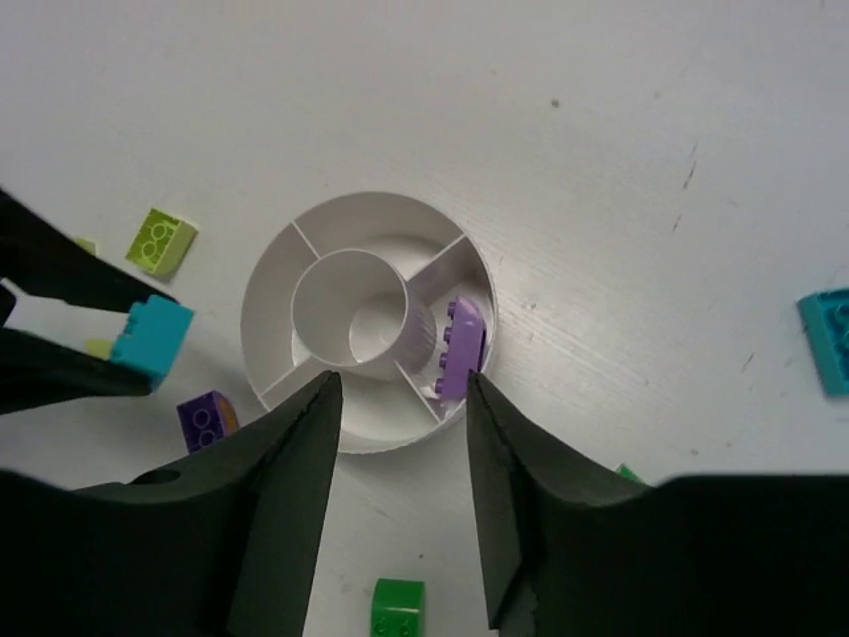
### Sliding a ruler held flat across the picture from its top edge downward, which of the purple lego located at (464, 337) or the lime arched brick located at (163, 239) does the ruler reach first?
the lime arched brick

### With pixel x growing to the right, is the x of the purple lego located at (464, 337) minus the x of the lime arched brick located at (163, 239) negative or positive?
positive

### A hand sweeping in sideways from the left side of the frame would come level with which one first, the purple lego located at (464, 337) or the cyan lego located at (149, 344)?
the cyan lego

